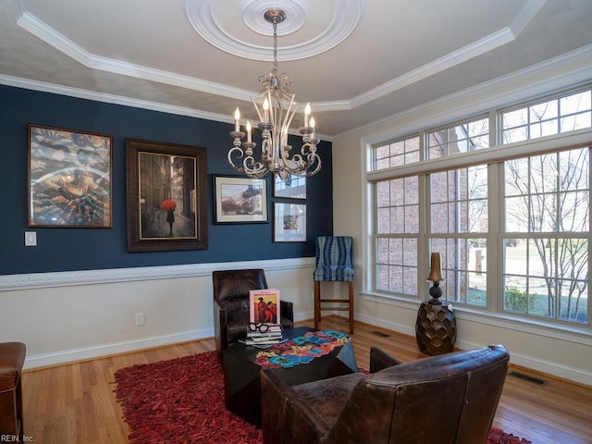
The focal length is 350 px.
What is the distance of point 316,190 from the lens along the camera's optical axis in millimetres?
4992

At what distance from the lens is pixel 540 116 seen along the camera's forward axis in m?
3.07

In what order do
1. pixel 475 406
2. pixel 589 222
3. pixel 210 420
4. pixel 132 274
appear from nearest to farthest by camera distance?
pixel 475 406, pixel 210 420, pixel 589 222, pixel 132 274

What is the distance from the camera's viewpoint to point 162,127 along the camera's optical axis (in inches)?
151

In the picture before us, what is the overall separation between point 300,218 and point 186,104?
2042 millimetres

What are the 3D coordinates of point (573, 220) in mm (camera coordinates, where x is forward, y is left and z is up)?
(2891, -2302, 12)

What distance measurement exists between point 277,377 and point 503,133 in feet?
10.1

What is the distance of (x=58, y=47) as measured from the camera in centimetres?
263

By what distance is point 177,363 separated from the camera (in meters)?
3.23

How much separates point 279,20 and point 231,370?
2419 millimetres

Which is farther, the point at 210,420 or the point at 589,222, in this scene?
the point at 589,222

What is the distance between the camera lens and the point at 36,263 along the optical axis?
3.19m

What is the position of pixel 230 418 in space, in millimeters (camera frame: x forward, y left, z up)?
(2287, 429, -1292)

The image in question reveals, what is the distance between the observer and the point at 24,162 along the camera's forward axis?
313 cm

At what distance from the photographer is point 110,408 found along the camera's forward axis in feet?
8.04

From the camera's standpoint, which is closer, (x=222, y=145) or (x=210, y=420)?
(x=210, y=420)

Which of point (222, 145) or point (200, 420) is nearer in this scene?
point (200, 420)

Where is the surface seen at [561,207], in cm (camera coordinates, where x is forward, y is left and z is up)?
(296, -226, 12)

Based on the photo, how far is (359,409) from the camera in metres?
1.03

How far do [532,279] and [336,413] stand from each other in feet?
8.25

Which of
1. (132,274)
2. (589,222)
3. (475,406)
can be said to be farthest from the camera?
(132,274)

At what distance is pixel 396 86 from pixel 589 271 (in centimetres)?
230

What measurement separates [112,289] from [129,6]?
255cm
